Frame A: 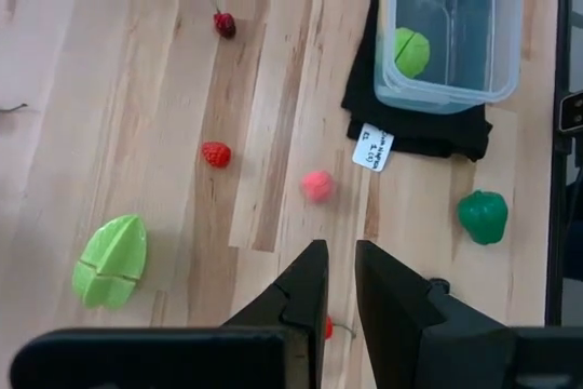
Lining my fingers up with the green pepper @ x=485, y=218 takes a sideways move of 16 cm right.
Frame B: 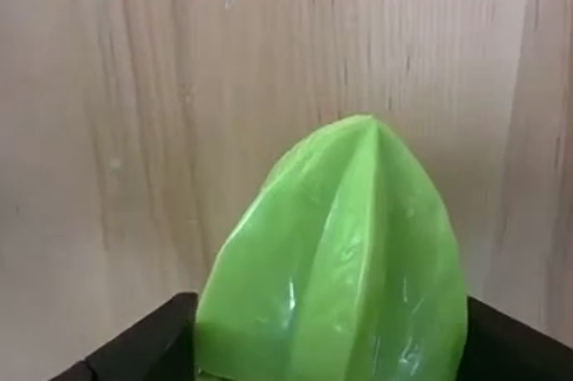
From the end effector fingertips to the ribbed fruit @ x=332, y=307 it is 3 cm.
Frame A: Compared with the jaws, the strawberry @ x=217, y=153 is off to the left.
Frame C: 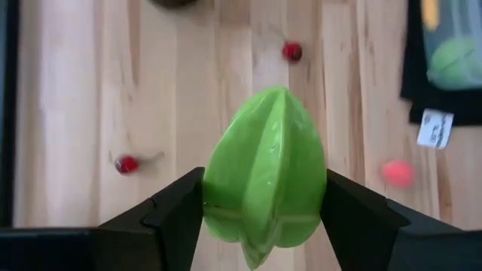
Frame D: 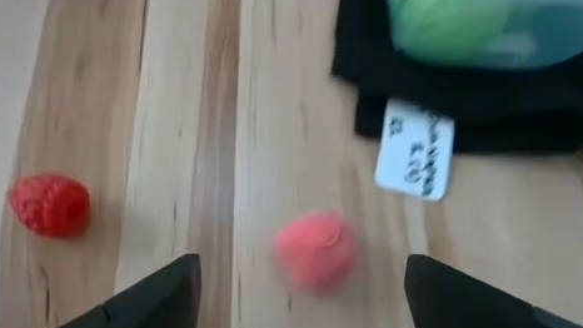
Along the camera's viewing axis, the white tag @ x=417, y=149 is 20 cm out.
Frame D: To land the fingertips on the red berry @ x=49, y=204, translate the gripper 9 cm left, 1 cm up and 3 cm forward.
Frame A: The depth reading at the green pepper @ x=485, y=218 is 35 cm.
